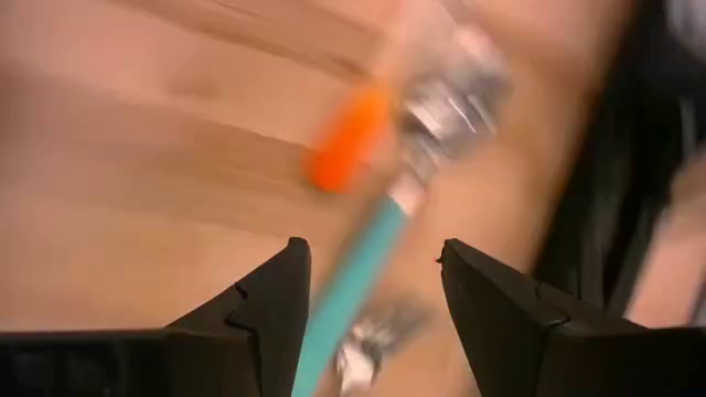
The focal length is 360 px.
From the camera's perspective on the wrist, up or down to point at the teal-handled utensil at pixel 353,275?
down

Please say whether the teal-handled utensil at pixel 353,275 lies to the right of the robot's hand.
no

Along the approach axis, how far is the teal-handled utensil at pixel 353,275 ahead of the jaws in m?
0.080 m

